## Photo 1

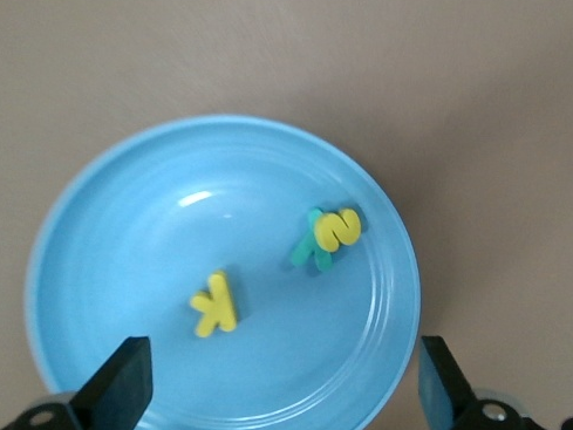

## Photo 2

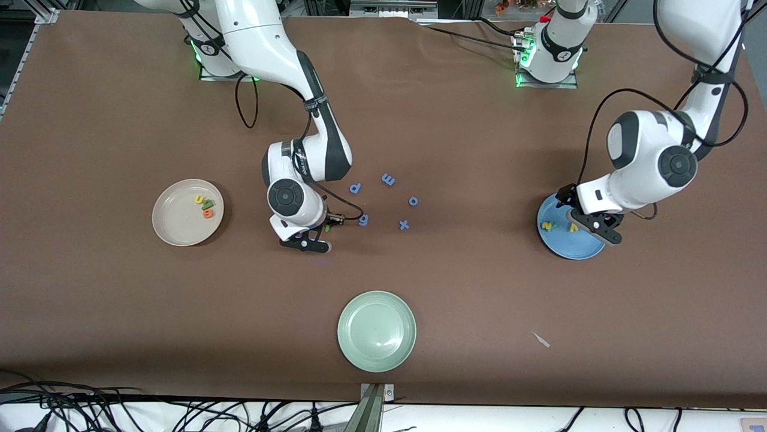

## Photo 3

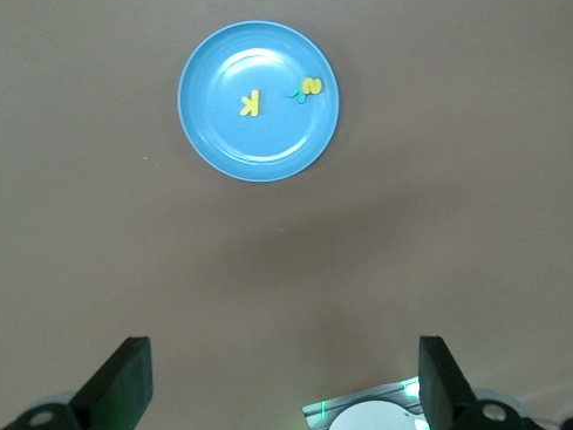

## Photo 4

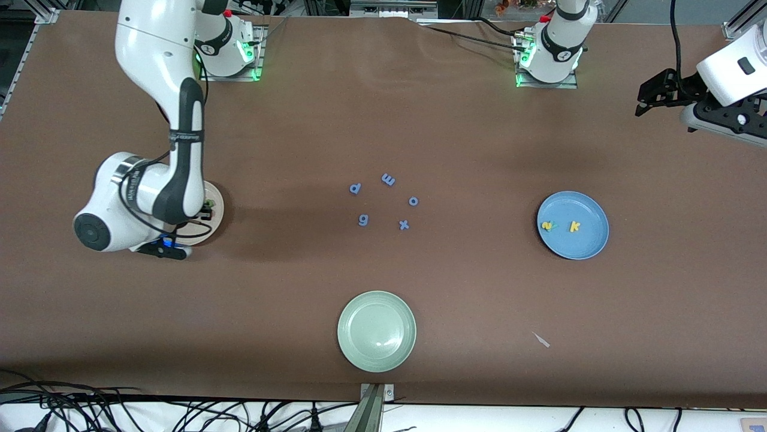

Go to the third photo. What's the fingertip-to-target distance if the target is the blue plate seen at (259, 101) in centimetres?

45

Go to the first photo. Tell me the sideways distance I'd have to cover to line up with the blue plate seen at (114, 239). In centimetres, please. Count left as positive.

+10

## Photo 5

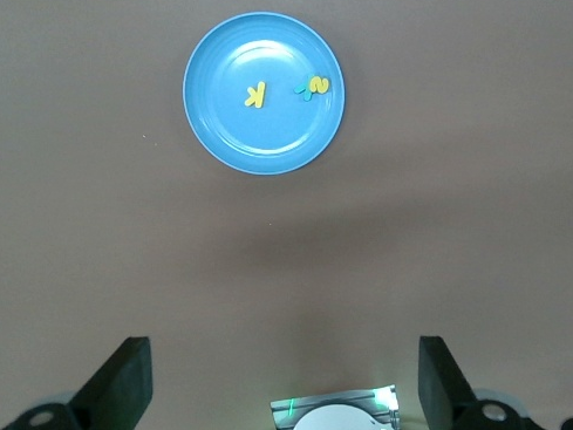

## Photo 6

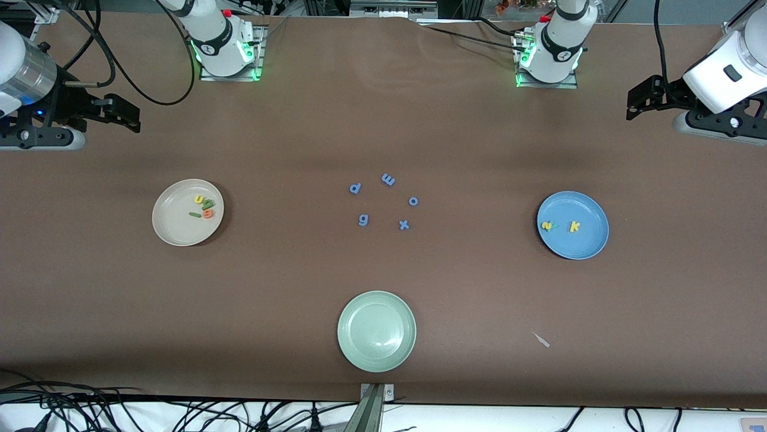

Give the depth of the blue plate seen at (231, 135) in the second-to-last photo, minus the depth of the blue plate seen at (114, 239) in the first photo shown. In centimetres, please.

34

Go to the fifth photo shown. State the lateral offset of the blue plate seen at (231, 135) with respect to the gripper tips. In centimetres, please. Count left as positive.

+10

